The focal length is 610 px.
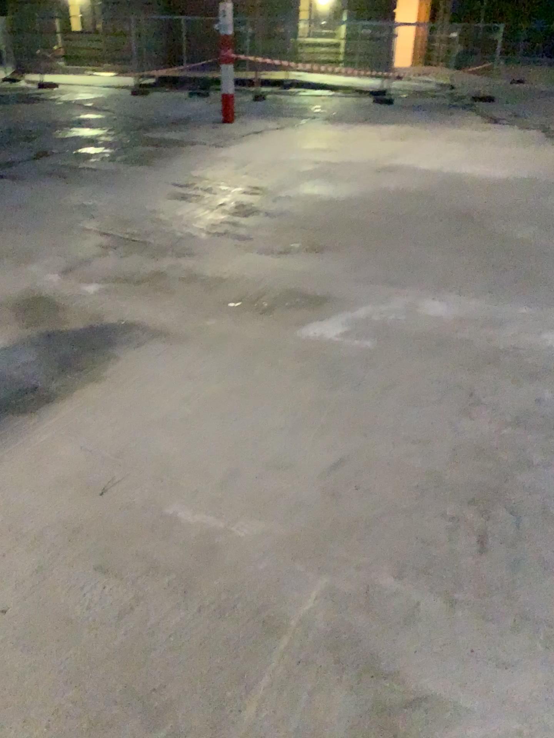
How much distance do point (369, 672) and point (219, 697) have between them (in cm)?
37

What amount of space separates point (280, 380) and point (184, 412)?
51cm

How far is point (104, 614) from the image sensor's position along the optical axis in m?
1.66

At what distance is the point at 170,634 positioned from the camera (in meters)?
1.61

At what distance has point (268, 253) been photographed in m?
4.48

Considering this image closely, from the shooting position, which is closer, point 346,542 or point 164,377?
point 346,542

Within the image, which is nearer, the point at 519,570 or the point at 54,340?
the point at 519,570

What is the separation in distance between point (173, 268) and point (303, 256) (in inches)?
37.8

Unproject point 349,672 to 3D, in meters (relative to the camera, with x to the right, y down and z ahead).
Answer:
(0.18, 0.77, 1.51)

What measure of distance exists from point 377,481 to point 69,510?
1070 mm

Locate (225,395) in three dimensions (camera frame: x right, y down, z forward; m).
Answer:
(-0.23, 0.15, 2.72)

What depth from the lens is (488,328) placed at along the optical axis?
3.53m

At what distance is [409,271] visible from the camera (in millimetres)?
4328

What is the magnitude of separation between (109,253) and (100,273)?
0.36m

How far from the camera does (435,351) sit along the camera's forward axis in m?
3.22

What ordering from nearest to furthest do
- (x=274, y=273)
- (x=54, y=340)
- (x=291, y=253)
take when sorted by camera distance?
(x=54, y=340) < (x=274, y=273) < (x=291, y=253)

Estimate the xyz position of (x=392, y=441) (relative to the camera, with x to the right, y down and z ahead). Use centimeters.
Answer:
(47, 32, 244)

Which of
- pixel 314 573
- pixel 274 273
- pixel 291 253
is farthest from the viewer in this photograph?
pixel 291 253

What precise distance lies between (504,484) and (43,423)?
71.2 inches

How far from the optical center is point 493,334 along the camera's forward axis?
3.46 m

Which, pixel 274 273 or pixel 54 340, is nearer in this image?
pixel 54 340

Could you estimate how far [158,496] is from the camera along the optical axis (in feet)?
6.85

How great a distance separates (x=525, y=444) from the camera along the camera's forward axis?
8.13 ft
